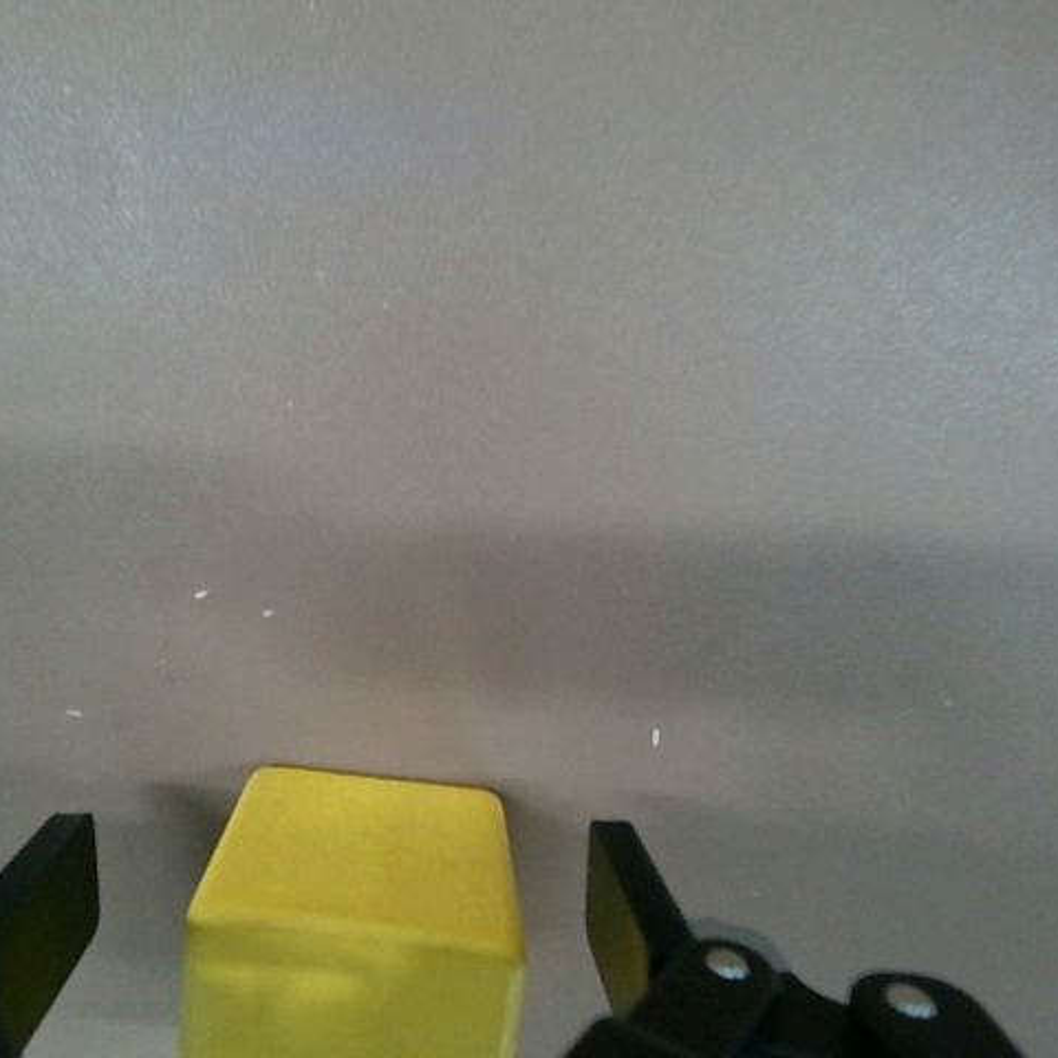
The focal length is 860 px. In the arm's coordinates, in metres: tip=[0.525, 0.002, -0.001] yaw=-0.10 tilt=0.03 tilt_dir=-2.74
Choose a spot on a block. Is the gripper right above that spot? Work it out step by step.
Block: pixel (358, 902)
Where the gripper would land: (350, 842)
Error right in the picture ≈ 0.005 m
Error up in the picture ≈ 0.013 m (measured in the arm's xy plane; from this camera angle, the point appears below the landing spot)
Picture right, in the arm's axes = (cos(yaw), sin(yaw)) = (cos(-0.10), sin(-0.10)) = (0.995, -0.100)
Picture up, in the arm's axes = (-sin(yaw), cos(yaw)) = (0.100, 0.995)
Move = error right × picture right + error up × picture up = 0.005 × (0.995, -0.100) + 0.013 × (0.100, 0.995) = (0.006, 0.012) m
New position = tip + move = (0.525, 0.002) + (0.006, 0.012) = (0.531, 0.014) m
Length of the move = √(0.006² + 0.012²) = 0.013 m
Lined up (within 0.02 m)? 0.013 < 0.02, so yes
